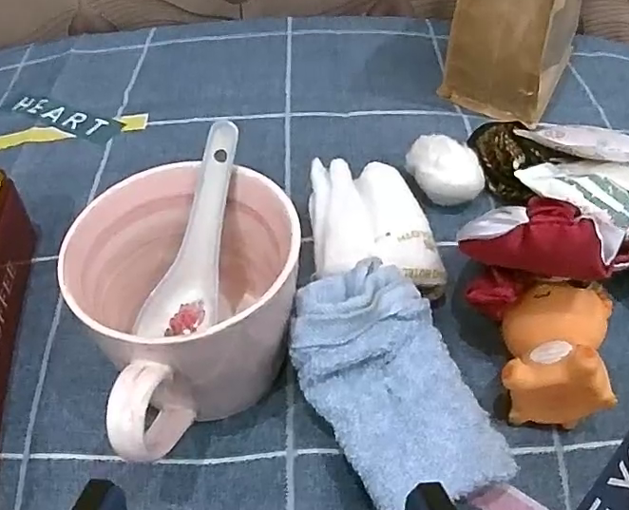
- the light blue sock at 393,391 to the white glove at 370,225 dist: 0.10 metres
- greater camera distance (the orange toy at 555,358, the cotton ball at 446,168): The cotton ball
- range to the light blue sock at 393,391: 0.23 metres
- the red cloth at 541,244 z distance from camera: 0.22 metres
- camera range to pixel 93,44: 0.50 metres
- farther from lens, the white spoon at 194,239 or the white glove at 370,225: The white glove
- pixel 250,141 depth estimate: 0.39 metres
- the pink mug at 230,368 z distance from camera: 0.22 metres
